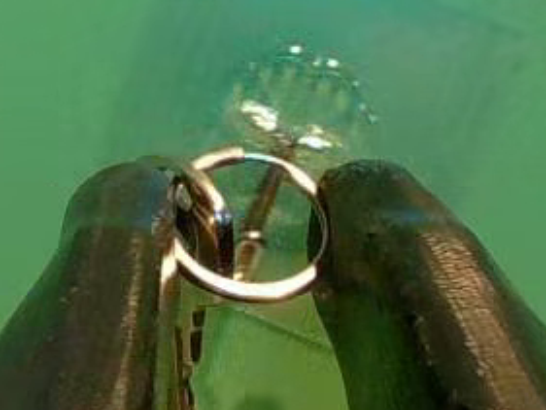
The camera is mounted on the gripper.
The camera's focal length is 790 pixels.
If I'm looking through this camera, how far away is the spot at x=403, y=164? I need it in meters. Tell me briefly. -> The distance between the lens and the spot at x=403, y=164 is 0.114 m.
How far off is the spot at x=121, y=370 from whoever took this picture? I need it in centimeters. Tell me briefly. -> In this image, the depth of the spot at x=121, y=370 is roughly 6.3 cm.
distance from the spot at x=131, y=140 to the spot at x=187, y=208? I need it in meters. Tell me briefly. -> From the spot at x=131, y=140 to the spot at x=187, y=208 it is 0.015 m.
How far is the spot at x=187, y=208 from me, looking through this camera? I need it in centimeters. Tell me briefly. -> The camera sees the spot at x=187, y=208 at a depth of 10.4 cm.
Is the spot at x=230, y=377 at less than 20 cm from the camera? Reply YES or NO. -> YES.
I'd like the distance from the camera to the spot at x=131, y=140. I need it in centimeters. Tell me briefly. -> In this image, the depth of the spot at x=131, y=140 is roughly 11.1 cm.
